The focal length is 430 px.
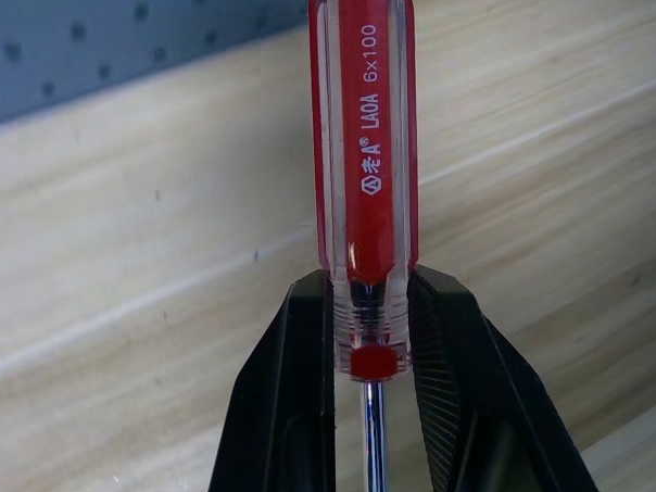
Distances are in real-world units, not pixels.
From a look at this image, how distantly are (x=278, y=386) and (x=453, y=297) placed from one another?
3.5cm

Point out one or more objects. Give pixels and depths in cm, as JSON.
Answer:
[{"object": "red-handled screwdriver", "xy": [364, 188], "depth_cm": 8.6}]

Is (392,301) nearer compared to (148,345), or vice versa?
(392,301)

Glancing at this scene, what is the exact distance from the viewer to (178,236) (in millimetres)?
161

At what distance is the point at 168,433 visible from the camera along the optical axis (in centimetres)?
14.5

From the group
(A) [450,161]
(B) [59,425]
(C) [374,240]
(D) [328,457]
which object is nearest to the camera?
(D) [328,457]

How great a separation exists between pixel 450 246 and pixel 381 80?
0.323 ft

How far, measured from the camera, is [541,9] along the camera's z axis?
0.199 metres

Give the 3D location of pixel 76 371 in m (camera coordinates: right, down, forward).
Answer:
(-0.086, 0.043, 0.146)

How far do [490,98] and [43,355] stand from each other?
200 millimetres

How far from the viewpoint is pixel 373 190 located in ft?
0.283

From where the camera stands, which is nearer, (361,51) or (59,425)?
(361,51)

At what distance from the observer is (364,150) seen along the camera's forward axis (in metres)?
0.085

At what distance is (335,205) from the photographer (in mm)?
90

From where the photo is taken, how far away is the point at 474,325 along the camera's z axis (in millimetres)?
72

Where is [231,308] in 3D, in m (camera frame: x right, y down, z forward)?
(-0.035, 0.023, 0.156)

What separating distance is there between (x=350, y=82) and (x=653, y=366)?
16.8 cm

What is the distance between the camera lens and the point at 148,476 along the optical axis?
0.464 ft
